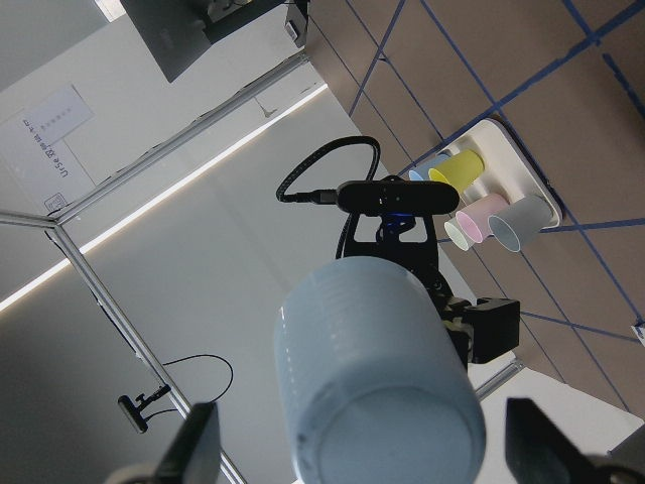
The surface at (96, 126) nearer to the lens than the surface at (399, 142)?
no
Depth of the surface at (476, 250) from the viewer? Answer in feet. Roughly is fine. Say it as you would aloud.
four feet
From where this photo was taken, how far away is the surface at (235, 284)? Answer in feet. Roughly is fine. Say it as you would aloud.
eight feet
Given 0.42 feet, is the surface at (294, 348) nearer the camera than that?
no
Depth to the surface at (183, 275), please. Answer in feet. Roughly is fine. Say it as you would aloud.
eight feet
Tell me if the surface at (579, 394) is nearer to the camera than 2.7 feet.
no
